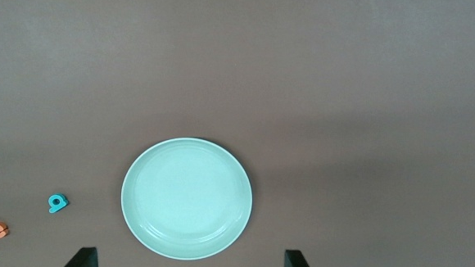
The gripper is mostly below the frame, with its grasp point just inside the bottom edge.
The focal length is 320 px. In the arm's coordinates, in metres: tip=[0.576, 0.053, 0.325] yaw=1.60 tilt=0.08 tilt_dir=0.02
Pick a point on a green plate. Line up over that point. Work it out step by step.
Green plate: at (187, 198)
Going straight down, the gripper lands at: (205, 141)
Gap right in the picture ≈ -0.030 m
Gap up in the picture ≈ -0.095 m
Picture right, in the arm's axes = (cos(yaw), sin(yaw)) = (cos(1.60), sin(1.60)) = (-0.029, 1.000)
Picture up, in the arm's axes = (-sin(yaw), cos(yaw)) = (-1.000, -0.029)
Move = gap right × picture right + gap up × picture up = -0.030 × (-0.029, 1.000) + (-0.095) × (-1.000, -0.029) = (0.096, -0.027) m
New position = tip + move = (0.576, 0.053) + (0.096, -0.027) = (0.672, 0.026) m
Distance to move = √(0.096² + (-0.027)²) = 0.100 m
Lined up before moving (within 0.02 m)? 0.100 ≥ 0.02, so no
